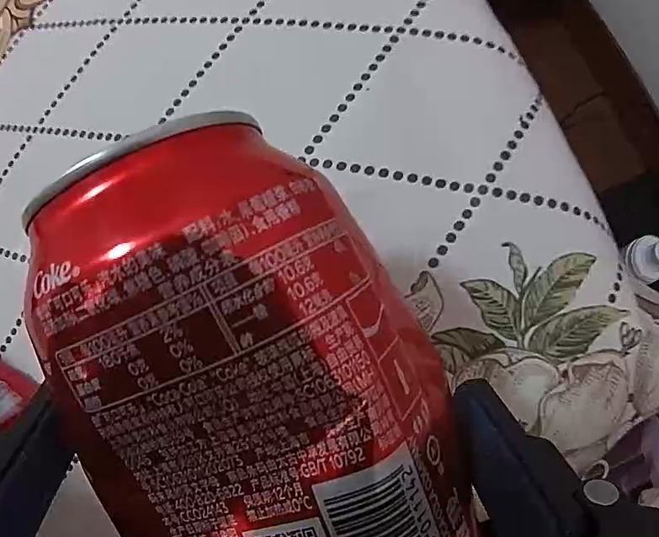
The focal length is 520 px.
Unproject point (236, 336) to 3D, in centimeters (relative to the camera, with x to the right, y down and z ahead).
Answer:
(-1.4, 1.1, 8.0)

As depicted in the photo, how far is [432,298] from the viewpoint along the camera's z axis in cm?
16.0

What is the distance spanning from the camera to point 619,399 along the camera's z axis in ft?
0.477

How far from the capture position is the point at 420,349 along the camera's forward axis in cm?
9.9

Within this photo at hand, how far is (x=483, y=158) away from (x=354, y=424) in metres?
0.111

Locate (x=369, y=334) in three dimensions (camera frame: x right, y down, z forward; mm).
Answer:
(7, 11, 89)

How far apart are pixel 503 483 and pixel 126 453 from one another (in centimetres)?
6.8

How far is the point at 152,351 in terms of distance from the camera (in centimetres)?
7.9

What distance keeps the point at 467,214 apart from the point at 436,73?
0.052 meters

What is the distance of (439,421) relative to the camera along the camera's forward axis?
0.315ft

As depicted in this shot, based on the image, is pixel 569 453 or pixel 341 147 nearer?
pixel 569 453

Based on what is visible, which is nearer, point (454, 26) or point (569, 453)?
point (569, 453)

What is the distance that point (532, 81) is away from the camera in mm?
169

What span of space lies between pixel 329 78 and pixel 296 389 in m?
0.130

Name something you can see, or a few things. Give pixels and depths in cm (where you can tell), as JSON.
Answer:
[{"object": "bottle", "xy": [653, 256]}, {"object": "red Coca-Cola can", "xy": [253, 395], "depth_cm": 8.0}]

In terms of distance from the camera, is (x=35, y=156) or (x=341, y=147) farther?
(x=35, y=156)

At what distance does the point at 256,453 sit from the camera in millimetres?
80

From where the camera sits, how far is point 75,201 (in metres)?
0.082
